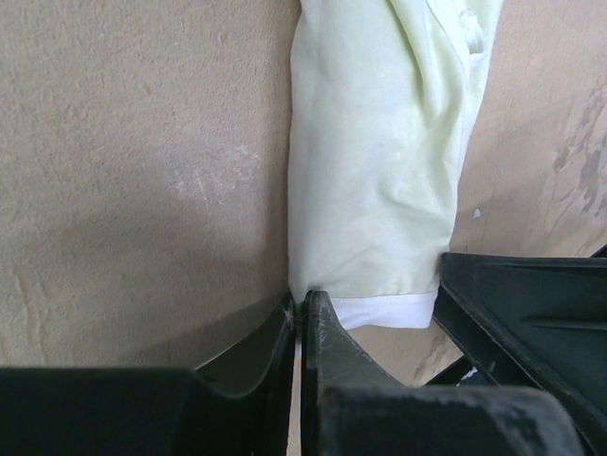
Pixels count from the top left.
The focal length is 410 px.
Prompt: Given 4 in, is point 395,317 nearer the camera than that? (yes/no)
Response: No.

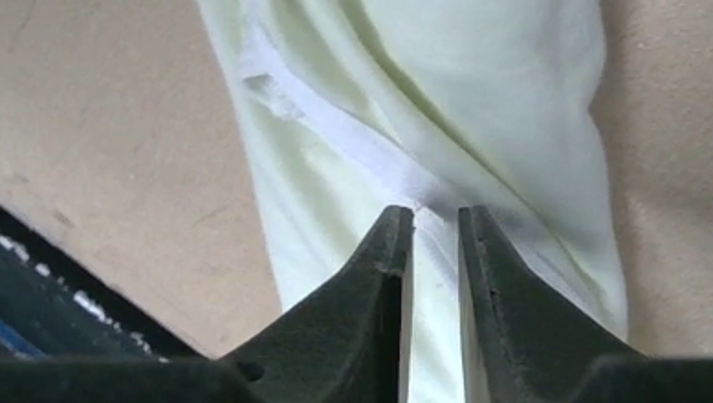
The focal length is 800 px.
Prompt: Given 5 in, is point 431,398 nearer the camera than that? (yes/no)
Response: No.

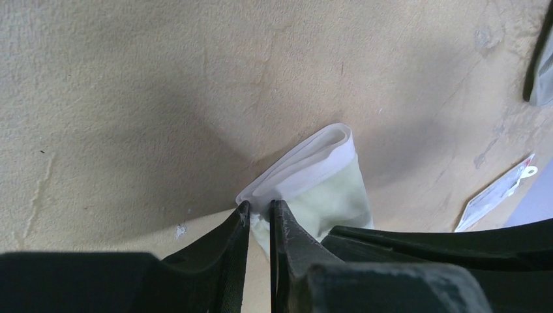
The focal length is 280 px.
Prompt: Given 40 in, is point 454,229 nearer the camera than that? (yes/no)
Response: Yes.

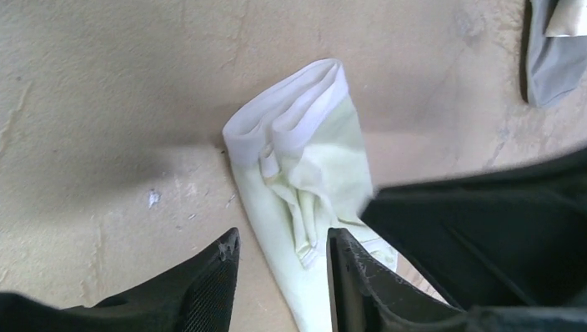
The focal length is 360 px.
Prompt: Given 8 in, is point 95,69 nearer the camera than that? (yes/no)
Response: Yes.

